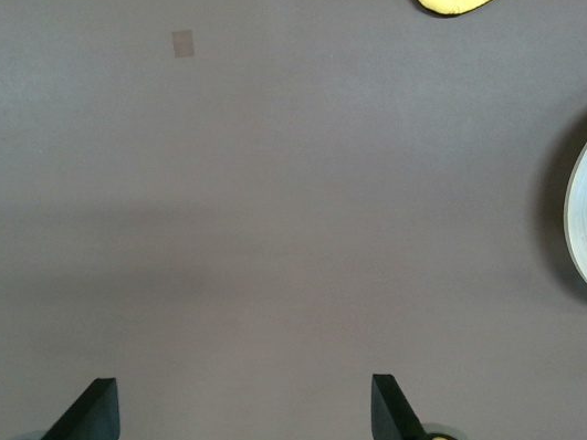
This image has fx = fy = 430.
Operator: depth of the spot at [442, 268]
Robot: 56.4 cm
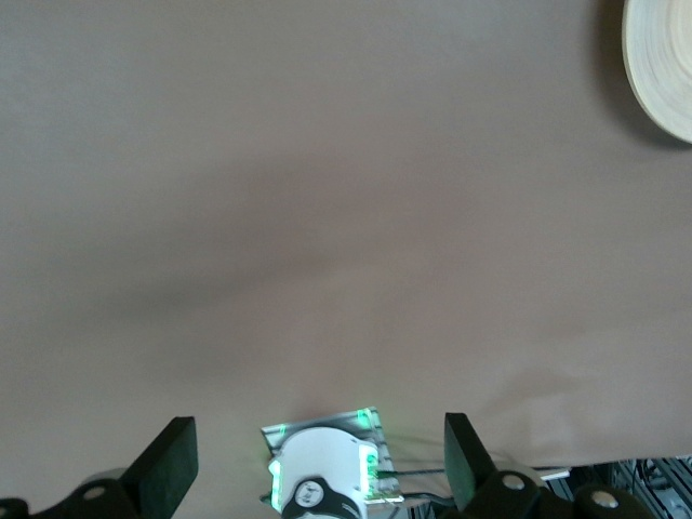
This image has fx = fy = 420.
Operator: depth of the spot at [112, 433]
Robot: 68.5 cm
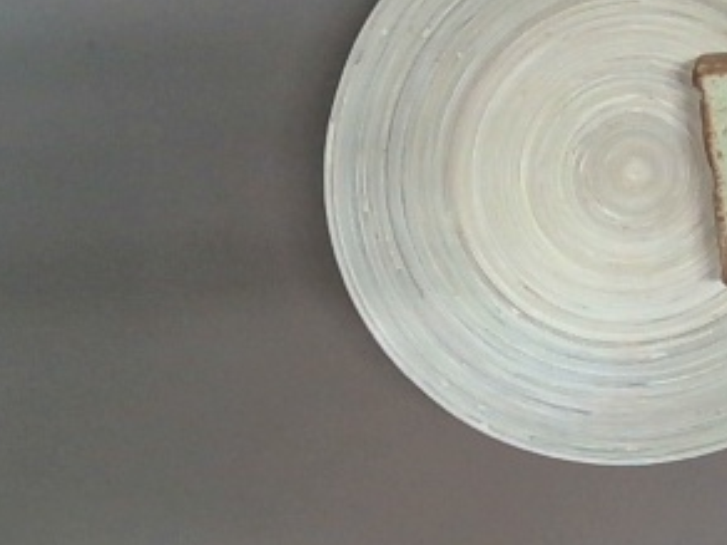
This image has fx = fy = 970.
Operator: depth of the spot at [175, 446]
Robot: 58.1 cm
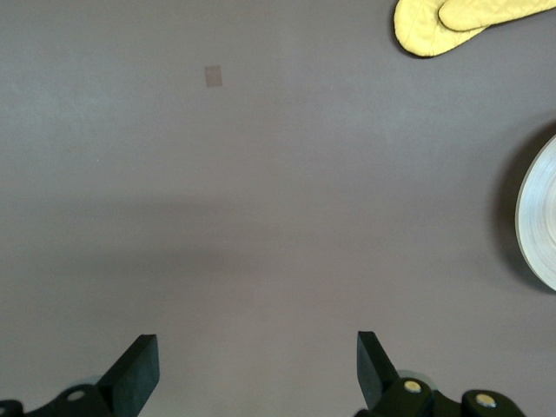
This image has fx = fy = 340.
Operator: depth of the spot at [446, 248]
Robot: 54.3 cm
